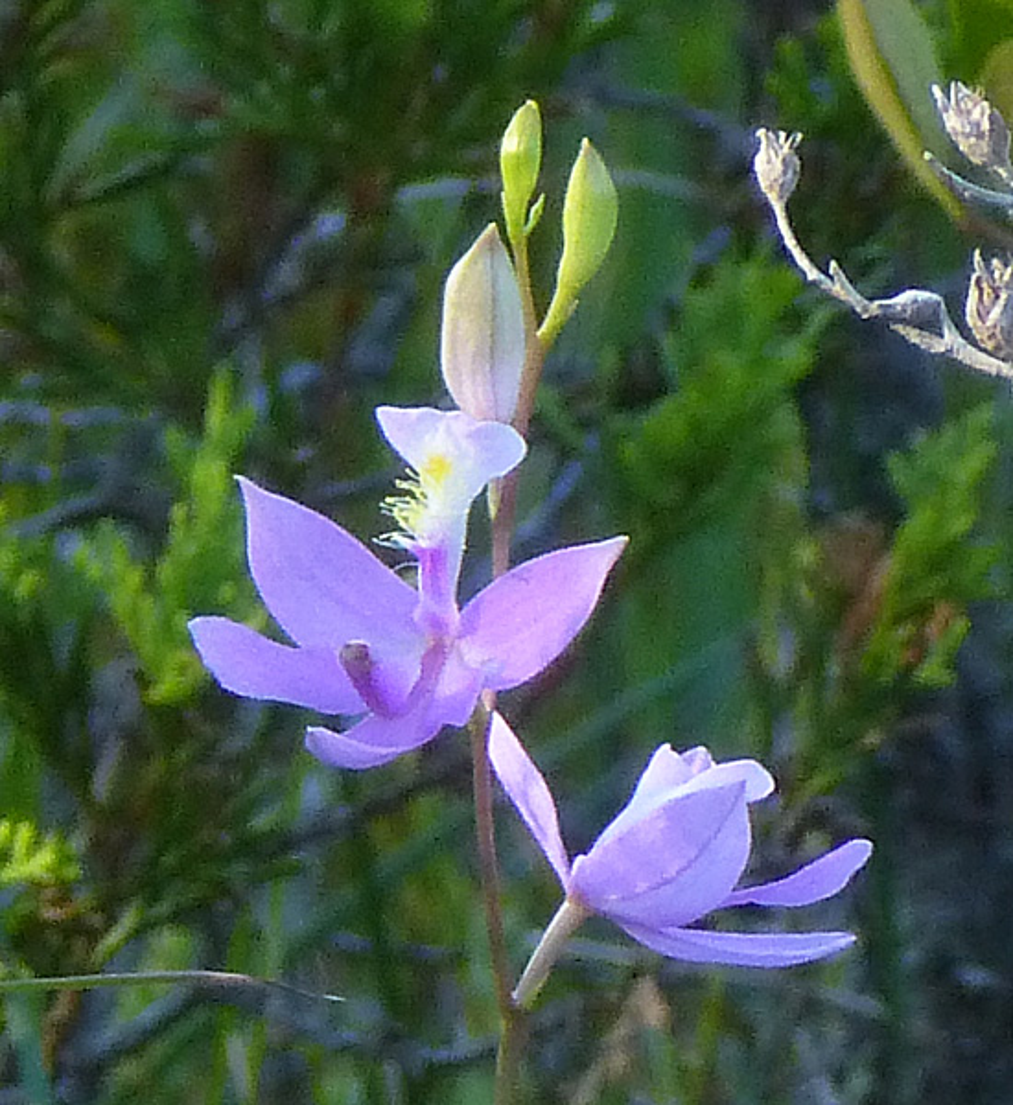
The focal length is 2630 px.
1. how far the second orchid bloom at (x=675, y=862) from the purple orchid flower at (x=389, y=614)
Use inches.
1.2
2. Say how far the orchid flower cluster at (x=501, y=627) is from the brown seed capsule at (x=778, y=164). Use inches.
1.7
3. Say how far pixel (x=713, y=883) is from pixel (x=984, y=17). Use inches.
4.3
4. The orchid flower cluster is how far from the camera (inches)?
7.9
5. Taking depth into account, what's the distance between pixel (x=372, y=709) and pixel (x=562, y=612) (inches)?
0.7
